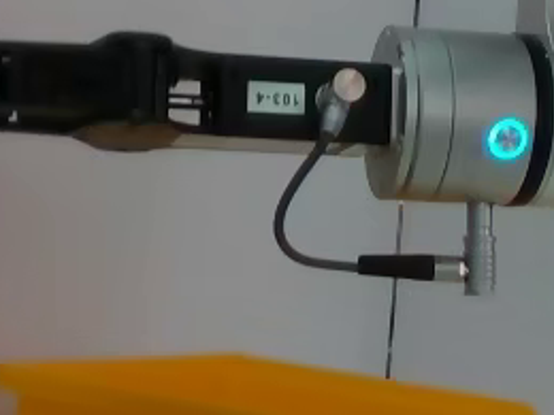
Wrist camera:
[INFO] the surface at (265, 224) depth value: 80.7 cm
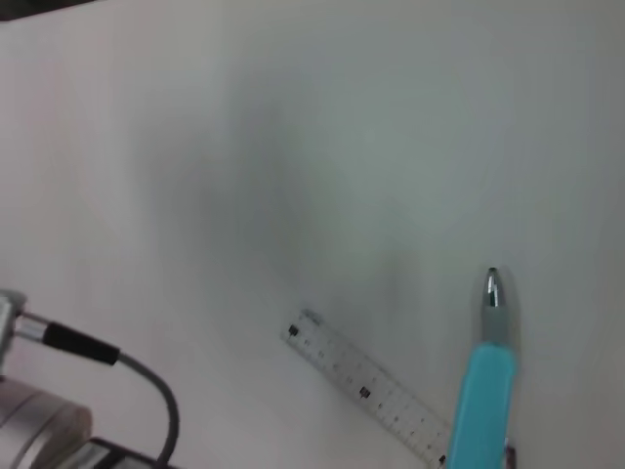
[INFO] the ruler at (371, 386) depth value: 31.2 cm
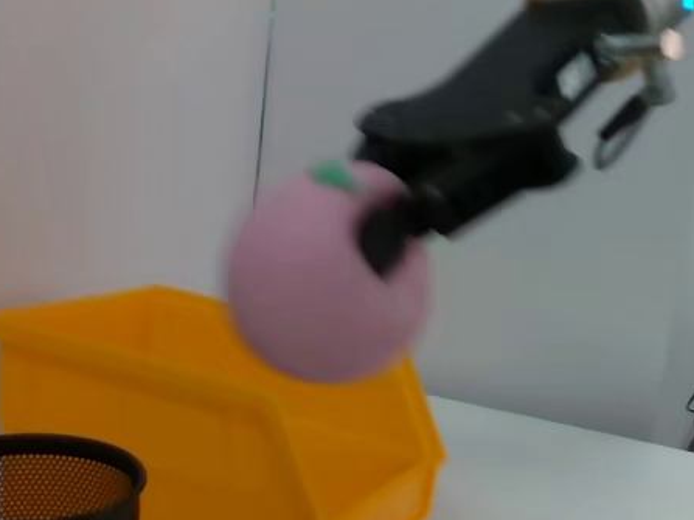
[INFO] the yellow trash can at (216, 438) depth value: 44.6 cm
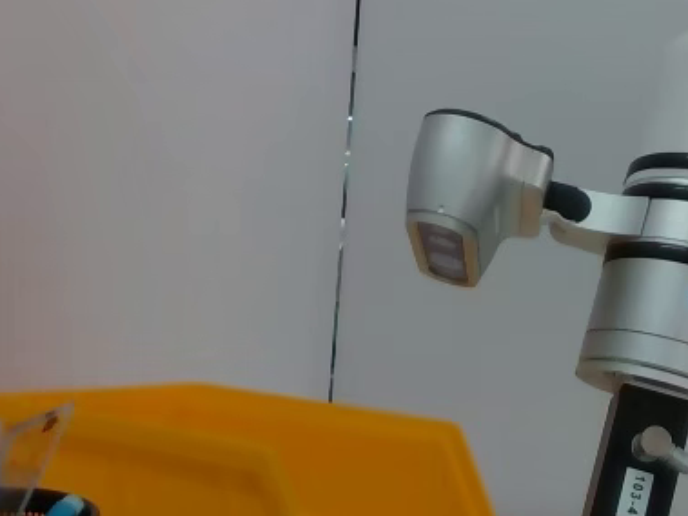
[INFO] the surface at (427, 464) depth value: 53.2 cm
